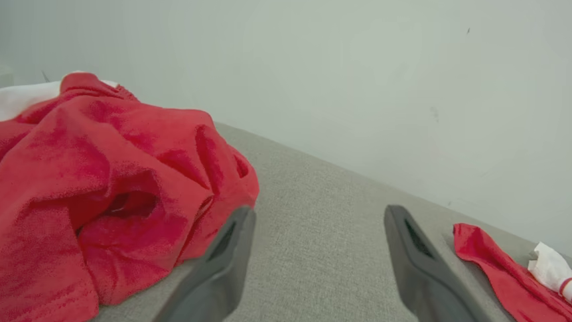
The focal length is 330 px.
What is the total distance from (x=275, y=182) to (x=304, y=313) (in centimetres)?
15.5

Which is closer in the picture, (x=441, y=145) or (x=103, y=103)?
(x=103, y=103)

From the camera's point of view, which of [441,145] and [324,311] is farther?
[441,145]

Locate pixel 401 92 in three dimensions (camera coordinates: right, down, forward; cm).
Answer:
(22.0, -13.0, 61.0)

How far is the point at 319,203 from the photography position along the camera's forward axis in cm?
33.2

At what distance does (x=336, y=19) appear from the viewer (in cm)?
58.5

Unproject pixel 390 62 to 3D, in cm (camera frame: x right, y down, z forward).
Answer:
(19.3, -18.2, 59.4)

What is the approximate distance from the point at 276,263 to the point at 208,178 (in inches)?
3.51

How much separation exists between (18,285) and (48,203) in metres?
0.04

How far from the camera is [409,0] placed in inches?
21.64

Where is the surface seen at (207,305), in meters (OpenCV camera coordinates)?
(-0.017, 0.032, 0.072)

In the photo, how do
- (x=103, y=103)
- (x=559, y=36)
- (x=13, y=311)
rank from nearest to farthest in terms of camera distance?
(x=13, y=311), (x=103, y=103), (x=559, y=36)

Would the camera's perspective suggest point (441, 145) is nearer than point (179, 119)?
No

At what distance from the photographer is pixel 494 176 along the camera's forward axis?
0.63 m

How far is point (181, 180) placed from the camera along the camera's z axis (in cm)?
18.4

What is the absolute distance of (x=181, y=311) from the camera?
69mm

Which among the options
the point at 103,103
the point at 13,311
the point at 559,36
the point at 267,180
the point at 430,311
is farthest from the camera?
the point at 559,36

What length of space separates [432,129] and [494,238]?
0.985 feet

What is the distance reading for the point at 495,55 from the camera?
21.70 inches

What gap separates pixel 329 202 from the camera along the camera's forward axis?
13.39 inches

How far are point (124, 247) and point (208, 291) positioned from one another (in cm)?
14.7

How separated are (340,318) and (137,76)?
66.9 centimetres

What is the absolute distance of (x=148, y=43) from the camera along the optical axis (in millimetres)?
674
